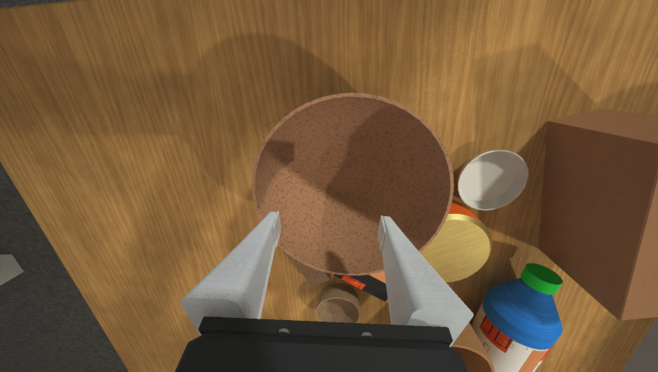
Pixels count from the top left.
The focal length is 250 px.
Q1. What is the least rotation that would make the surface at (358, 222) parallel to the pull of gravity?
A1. 39 degrees

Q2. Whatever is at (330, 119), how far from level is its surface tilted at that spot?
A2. 49 degrees

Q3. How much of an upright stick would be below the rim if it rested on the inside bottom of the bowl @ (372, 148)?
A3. 7 centimeters

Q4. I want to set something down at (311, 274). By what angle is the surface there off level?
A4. 0 degrees

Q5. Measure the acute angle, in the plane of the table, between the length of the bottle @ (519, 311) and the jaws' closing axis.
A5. 86 degrees

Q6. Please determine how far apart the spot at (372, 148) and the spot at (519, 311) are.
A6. 22 centimeters

